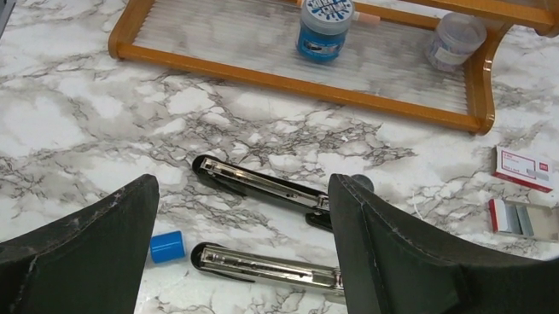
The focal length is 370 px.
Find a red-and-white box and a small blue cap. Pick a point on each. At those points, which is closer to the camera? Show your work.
Red-and-white box: at (521, 169), depth: about 44.7 cm
Small blue cap: at (167, 242), depth: about 36.1 cm
Depths: 36.1 < 44.7
Closer: small blue cap
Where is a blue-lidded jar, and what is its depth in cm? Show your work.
Position in the image: (328, 7)
Opposite edges: (300, 19), (347, 30)
Span in the image = sqrt((347 - 300)^2 + (30 - 19)^2) = 48 px
Actual span: about 6.0 cm
Distance = focal length * actual span / span in the image = 370 * 6.0 / 48 = 46.2 cm
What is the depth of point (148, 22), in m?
0.531
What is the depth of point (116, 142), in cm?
43.9
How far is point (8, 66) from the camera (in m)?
0.481
